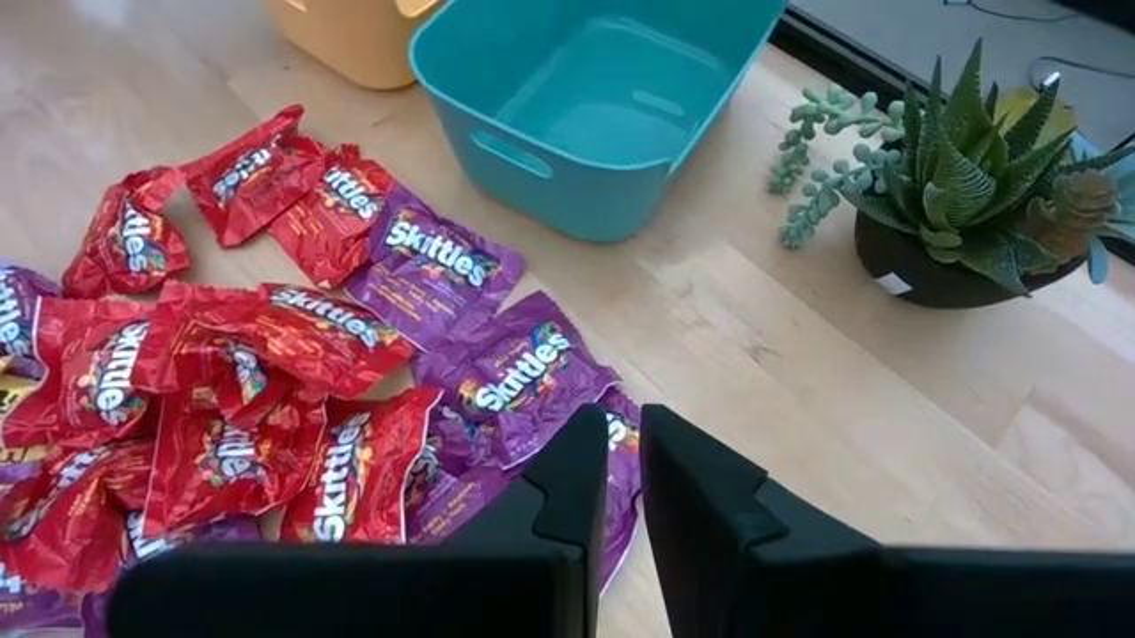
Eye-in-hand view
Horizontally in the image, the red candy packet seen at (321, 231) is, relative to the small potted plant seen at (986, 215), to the left.
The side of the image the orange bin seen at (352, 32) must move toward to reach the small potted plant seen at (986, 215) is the right.
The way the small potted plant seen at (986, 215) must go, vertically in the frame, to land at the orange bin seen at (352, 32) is up.
